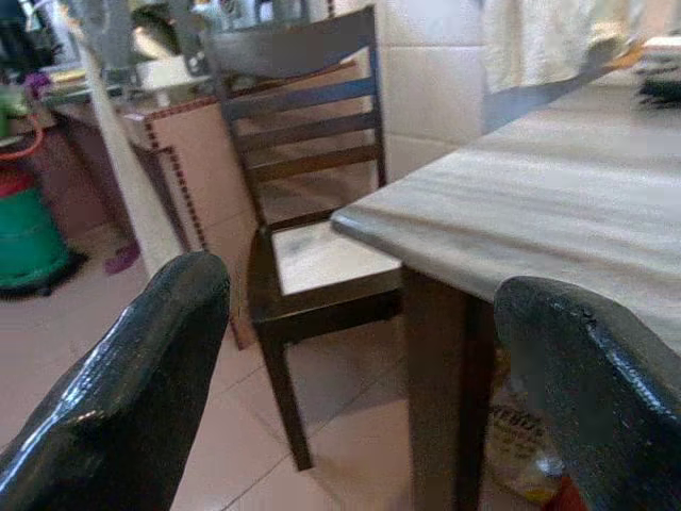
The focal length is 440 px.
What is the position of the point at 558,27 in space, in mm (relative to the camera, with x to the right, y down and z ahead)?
(371, -397, 752)

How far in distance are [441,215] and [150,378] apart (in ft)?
0.93

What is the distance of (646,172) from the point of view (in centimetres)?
35.0

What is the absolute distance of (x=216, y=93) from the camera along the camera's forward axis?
93.6 cm

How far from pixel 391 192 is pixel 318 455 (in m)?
0.80

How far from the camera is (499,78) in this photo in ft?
2.81

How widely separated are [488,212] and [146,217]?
3.441 feet

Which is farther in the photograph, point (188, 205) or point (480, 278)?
point (188, 205)

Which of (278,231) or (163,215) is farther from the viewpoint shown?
(163,215)

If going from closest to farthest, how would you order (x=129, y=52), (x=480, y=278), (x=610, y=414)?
(x=610, y=414) → (x=480, y=278) → (x=129, y=52)

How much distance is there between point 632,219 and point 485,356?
15.3cm

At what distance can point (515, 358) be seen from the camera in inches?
3.83

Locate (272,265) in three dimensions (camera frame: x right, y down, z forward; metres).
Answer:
(-0.143, 0.020, 0.882)

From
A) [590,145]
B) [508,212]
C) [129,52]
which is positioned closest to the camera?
[508,212]

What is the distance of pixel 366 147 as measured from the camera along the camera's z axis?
3.388ft

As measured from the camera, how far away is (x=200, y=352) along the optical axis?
0.266ft

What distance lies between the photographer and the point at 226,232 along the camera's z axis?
1118 millimetres

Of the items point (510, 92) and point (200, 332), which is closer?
point (200, 332)

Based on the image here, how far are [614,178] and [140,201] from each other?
3.552 feet

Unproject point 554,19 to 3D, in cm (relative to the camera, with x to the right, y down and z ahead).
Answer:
(36.4, -40.8, 74.9)

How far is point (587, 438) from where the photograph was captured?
7.2 centimetres

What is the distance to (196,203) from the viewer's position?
1038 millimetres

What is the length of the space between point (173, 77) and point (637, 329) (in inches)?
40.21
